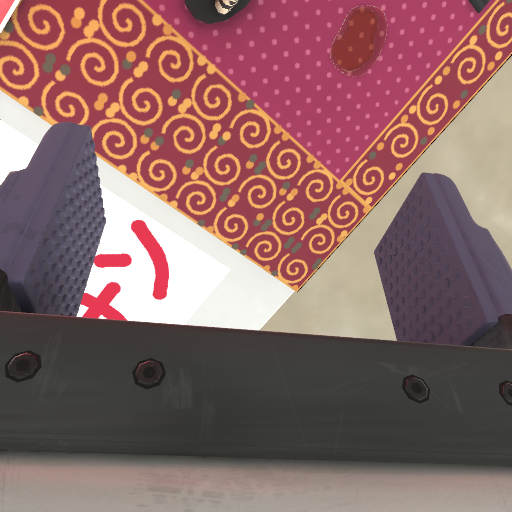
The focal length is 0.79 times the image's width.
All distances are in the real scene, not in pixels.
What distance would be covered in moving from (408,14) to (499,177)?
3.758 ft

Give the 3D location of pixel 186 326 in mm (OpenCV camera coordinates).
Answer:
(-12, 12, 68)

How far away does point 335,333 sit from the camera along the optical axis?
1.437 metres

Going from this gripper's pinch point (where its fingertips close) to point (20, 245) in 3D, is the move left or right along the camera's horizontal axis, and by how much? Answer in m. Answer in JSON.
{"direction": "left", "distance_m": 0.046}

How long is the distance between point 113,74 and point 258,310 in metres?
0.275

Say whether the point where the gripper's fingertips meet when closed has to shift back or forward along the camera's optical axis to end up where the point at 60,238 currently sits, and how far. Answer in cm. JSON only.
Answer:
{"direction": "back", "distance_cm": 3.6}

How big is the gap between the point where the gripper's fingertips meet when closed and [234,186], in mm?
269

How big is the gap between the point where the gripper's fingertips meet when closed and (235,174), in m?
0.266

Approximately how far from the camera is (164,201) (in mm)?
385

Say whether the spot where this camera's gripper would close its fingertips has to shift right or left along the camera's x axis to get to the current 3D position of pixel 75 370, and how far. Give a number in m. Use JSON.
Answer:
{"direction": "left", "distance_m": 0.026}

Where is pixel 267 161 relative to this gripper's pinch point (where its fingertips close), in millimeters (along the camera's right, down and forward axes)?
(11, -72, 260)

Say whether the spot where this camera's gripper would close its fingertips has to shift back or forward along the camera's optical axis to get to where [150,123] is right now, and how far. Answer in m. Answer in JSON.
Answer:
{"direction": "forward", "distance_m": 0.222}

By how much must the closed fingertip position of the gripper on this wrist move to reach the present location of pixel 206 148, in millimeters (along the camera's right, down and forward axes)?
(-45, -80, 242)

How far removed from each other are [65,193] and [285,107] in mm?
311

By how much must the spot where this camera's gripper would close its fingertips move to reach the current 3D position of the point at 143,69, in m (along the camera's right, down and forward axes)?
(-0.092, -0.134, 0.204)

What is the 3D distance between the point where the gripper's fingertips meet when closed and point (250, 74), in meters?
0.263

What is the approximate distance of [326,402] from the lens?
0.063 metres

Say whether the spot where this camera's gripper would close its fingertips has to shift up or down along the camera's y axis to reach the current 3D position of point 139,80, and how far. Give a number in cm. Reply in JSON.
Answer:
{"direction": "up", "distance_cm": 12.6}

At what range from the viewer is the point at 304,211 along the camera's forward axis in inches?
16.61

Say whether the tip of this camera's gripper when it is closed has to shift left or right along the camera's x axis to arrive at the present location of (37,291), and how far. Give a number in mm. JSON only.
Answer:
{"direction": "left", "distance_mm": 43}
